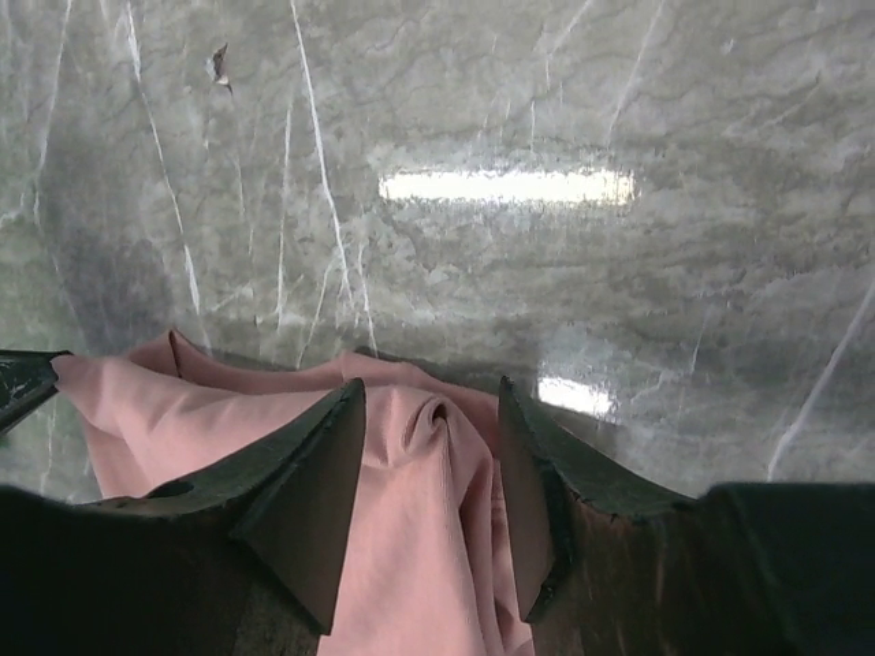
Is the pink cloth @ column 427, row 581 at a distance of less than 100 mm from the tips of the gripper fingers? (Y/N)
Y
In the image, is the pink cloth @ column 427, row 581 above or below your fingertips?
below
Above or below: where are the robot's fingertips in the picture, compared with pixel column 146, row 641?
above
